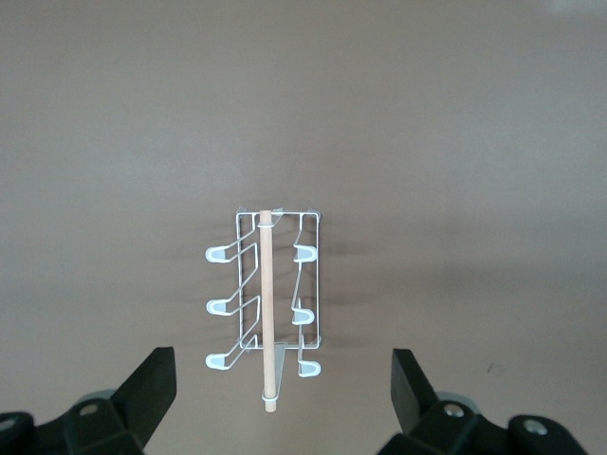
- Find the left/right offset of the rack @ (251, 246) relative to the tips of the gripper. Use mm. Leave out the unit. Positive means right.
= -79
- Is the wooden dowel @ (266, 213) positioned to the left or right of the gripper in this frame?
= left
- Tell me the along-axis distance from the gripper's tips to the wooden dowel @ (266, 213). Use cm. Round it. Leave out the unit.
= 27
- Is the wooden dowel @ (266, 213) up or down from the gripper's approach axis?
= up
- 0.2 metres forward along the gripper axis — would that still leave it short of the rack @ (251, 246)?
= yes
